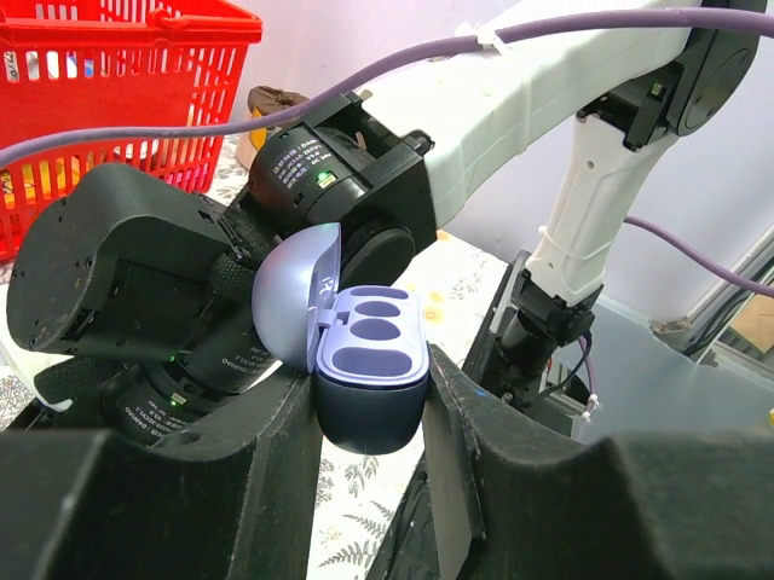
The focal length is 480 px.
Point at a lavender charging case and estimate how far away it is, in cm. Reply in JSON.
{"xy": [356, 337], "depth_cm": 11.9}
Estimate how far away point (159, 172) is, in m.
0.56
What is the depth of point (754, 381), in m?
0.74
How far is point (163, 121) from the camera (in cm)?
51.8
